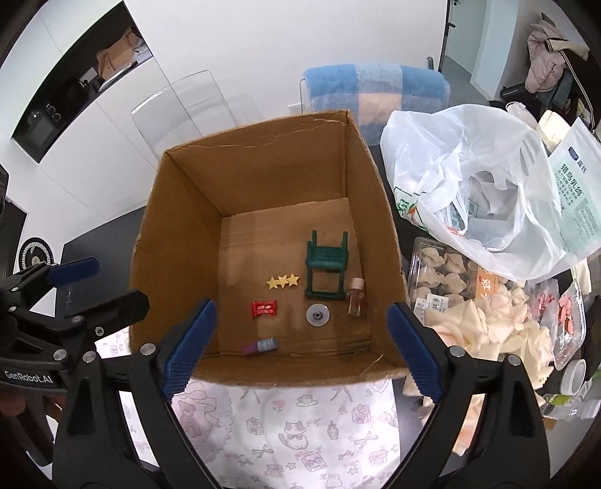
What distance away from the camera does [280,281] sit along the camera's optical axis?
1.271ft

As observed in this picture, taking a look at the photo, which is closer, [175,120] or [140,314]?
[140,314]

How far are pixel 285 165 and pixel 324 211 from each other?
127 millimetres

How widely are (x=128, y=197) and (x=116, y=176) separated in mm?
248

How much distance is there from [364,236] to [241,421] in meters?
0.387

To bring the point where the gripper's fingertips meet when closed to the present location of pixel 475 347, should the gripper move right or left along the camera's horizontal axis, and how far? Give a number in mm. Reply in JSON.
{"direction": "right", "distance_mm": 132}

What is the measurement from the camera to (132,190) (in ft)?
4.441

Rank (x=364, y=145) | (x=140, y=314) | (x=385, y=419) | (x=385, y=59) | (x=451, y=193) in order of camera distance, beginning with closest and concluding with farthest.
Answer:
(x=140, y=314) → (x=364, y=145) → (x=385, y=419) → (x=451, y=193) → (x=385, y=59)

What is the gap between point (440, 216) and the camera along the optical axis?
0.355 m

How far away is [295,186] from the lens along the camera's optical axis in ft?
1.303

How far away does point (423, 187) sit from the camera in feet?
1.189

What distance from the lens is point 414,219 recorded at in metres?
0.349

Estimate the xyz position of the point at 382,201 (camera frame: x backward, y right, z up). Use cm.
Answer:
(-20.4, 7.5, 3.4)

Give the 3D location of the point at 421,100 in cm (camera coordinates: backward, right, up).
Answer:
(-49.6, 33.3, 38.3)

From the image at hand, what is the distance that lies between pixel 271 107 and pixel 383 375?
1267mm

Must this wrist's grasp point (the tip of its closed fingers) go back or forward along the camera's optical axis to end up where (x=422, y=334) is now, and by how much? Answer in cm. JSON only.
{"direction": "back", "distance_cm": 5.0}

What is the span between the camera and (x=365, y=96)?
52.1 centimetres

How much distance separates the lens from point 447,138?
1.286 feet

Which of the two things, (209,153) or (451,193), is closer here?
(209,153)

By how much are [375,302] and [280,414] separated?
0.840ft

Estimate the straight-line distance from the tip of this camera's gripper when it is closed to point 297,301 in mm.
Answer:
254

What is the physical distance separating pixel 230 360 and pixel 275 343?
0.078 metres

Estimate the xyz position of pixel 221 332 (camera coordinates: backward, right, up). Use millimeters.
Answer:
(-373, -142, -168)

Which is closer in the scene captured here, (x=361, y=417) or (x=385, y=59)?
(x=361, y=417)

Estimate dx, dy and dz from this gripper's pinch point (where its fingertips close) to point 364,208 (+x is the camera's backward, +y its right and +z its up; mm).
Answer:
(-164, 81, 75)

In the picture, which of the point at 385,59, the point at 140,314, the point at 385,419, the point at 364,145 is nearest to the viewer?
the point at 140,314

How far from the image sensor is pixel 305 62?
87.9 cm
